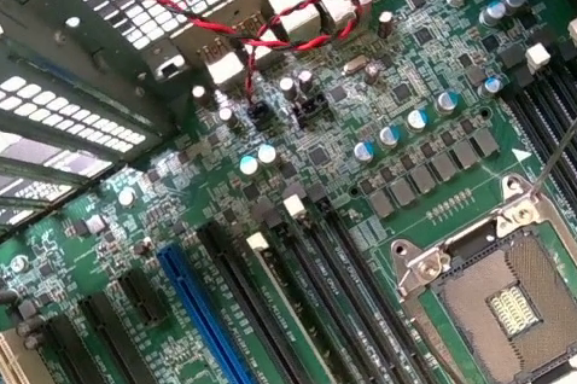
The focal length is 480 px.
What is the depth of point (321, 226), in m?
0.210
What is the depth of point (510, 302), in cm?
20.6
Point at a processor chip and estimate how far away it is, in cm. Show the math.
Location: (510, 303)
Edge pixels: (479, 254), (551, 369)
Apparent size = sqrt((551 - 479)^2 + (369 - 254)^2) = 136 px
Real size ≈ 5.8 cm
Depth = focal length * real size / apparent size = 480 * 5.8 / 136 = 20.5 cm
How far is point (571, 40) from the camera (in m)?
0.186
